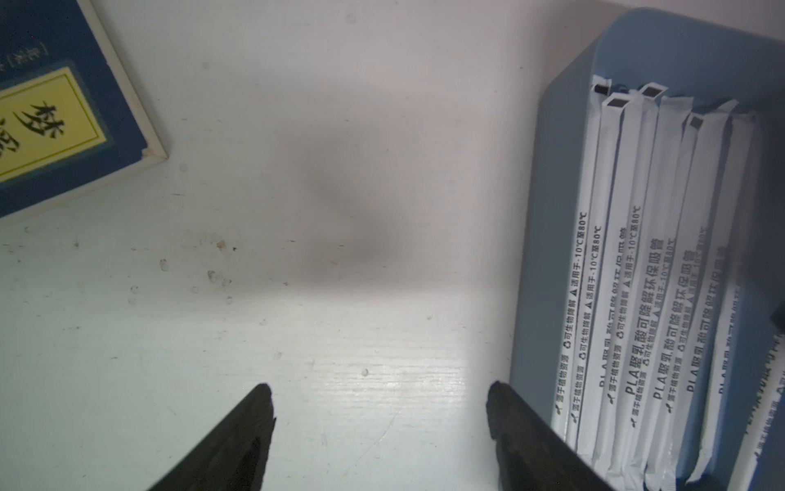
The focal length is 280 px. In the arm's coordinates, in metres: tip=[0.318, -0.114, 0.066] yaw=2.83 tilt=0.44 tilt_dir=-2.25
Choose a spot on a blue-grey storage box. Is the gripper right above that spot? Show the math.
Blue-grey storage box: pixel (712, 62)
Going straight down, the gripper lands at: (371, 333)
Gap right in the picture ≈ 0.177 m
Gap up in the picture ≈ 0.136 m
Picture right, in the arm's axes = (cos(yaw), sin(yaw)) = (cos(2.83), sin(2.83)) = (-0.952, 0.307)
Picture up, in the arm's axes = (-sin(yaw), cos(yaw)) = (-0.307, -0.952)
Move = gap right × picture right + gap up × picture up = 0.177 × (-0.952, 0.307) + 0.136 × (-0.307, -0.952) = (-0.210, -0.075) m
Target = tip + move = (0.318, -0.114) + (-0.210, -0.075) = (0.108, -0.189) m
Distance to move = √((-0.210)² + (-0.075)²) = 0.223 m
Lined up (within 0.02 m)? 0.223 ≥ 0.02, so no
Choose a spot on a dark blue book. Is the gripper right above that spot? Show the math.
Dark blue book: pixel (77, 134)
Going straight down, the gripper lands at: (371, 333)
Gap right in the picture ≈ -0.124 m
Gap up in the picture ≈ 0.092 m
Picture right, in the arm's axes = (cos(yaw), sin(yaw)) = (cos(2.83), sin(2.83)) = (-0.952, 0.307)
Picture up, in the arm's axes = (-sin(yaw), cos(yaw)) = (-0.307, -0.952)
Move = gap right × picture right + gap up × picture up = -0.124 × (-0.952, 0.307) + 0.092 × (-0.307, -0.952) = (0.090, -0.126) m
Target = tip + move = (0.318, -0.114) + (0.090, -0.126) = (0.408, -0.240) m
Distance to move = √(0.090² + (-0.126)²) = 0.155 m
Lined up (within 0.02 m)? 0.155 ≥ 0.02, so no
